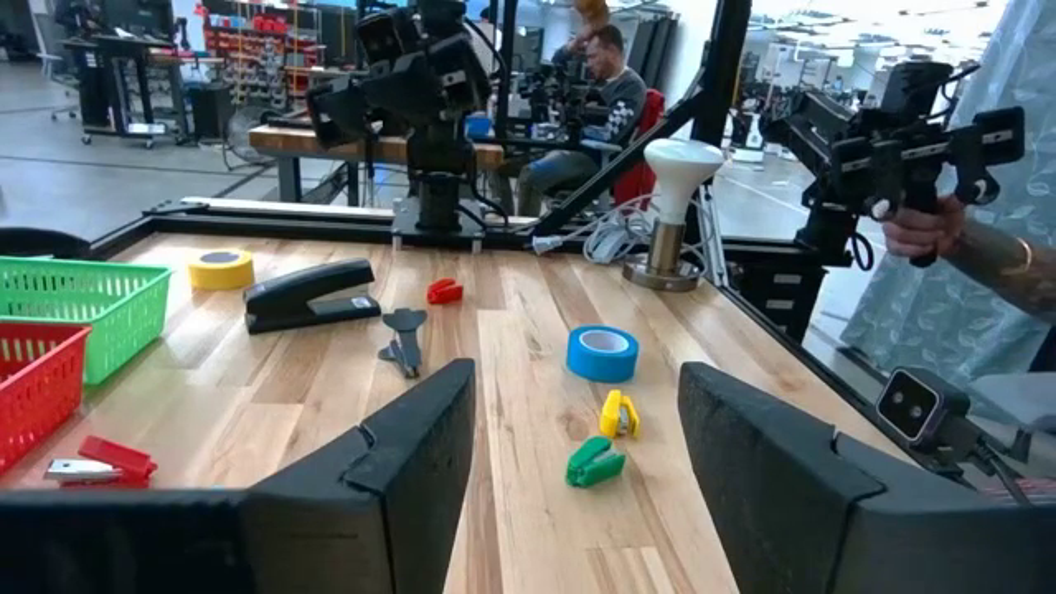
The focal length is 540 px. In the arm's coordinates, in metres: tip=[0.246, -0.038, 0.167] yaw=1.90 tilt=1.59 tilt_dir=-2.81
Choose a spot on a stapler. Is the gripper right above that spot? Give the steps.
Stapler: pixel (281, 306)
Going straight down, the gripper lands: below the image
Gap right in the image ~ -0.224 m
Gap up in the image ~ 0.353 m
Image right, in the arm's axes = (cos(yaw), sin(yaw)) = (cos(1.90), sin(1.90)) = (-0.323, 0.946)
Image up, in the arm's axes = (-sin(yaw), cos(yaw)) = (-0.946, -0.323)
Move = gap right * image right + gap up * image up = -0.224 * (-0.323, 0.946) + 0.353 * (-0.946, -0.323) = (-0.262, -0.326) m
Target = tip + move = (0.246, -0.038) + (-0.262, -0.326) = (-0.016, -0.364) m
Distance to move = sqrt((-0.262)**2 + (-0.326)**2) = 0.418 m
Lined up (within 0.02 m)? 0.418 >= 0.02, so no
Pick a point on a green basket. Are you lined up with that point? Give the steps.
Green basket: pixel (122, 302)
Going straight down, the gripper lands: below the image
Gap right in the image ~ -0.301 m
Gap up in the image ~ 0.268 m
Image right, in the arm's axes = (cos(yaw), sin(yaw)) = (cos(1.90), sin(1.90)) = (-0.323, 0.946)
Image up, in the arm's axes = (-sin(yaw), cos(yaw)) = (-0.946, -0.323)
Move = gap right * image right + gap up * image up = -0.301 * (-0.323, 0.946) + 0.268 * (-0.946, -0.323) = (-0.156, -0.371) m
Target = tip + move = (0.246, -0.038) + (-0.156, -0.371) = (0.090, -0.409) m
Distance to move = sqrt((-0.156)**2 + (-0.371)**2) = 0.402 m
Lined up (within 0.02 m)? 0.402 >= 0.02, so no
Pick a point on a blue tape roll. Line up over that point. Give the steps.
Blue tape roll: pixel (603, 347)
Going straight down, the gripper lands: below the image
Gap right in the image ~ 0.066 m
Gap up in the image ~ 0.339 m
Image right, in the arm's axes = (cos(yaw), sin(yaw)) = (cos(1.90), sin(1.90)) = (-0.323, 0.946)
Image up, in the arm's axes = (-sin(yaw), cos(yaw)) = (-0.946, -0.323)
Move = gap right * image right + gap up * image up = 0.066 * (-0.323, 0.946) + 0.339 * (-0.946, -0.323) = (-0.342, -0.047) m
Target = tip + move = (0.246, -0.038) + (-0.342, -0.047) = (-0.096, -0.085) m
Distance to move = sqrt((-0.342)**2 + (-0.047)**2) = 0.345 m
Lined up already (within 0.02 m)? 0.345 >= 0.02, so no
